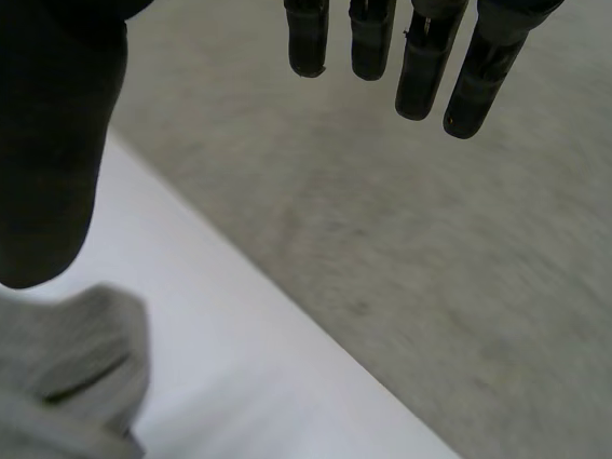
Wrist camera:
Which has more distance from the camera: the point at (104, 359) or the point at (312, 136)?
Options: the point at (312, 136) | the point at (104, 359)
the point at (312, 136)
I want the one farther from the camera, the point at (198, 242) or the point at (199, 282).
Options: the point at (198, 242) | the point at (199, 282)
the point at (198, 242)
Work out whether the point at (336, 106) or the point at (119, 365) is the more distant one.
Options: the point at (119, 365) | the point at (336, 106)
the point at (336, 106)
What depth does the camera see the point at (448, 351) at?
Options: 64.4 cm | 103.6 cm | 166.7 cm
64.4 cm
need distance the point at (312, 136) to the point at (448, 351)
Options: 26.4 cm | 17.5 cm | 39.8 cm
39.8 cm
